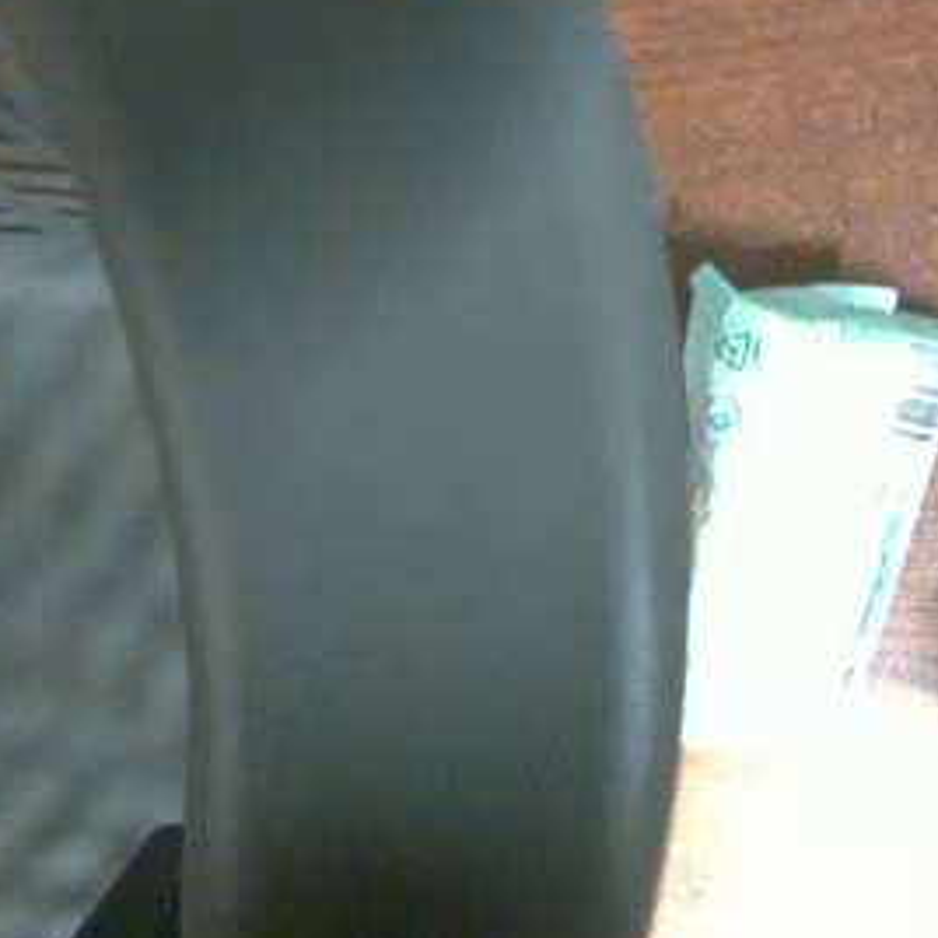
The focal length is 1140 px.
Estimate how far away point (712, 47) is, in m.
0.296
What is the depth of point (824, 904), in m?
0.319
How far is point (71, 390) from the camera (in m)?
0.303
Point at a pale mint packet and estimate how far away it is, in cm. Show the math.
Location: (834, 383)
Edge pixels: (840, 699), (844, 286)
Span in pixels = sqrt((844 - 840)**2 + (699 - 286)**2) = 413 px
Physical span ~ 10.3 cm
Depth = focal length * physical span / span in pixels = 1140 * 10.3 / 413 = 28.4 cm
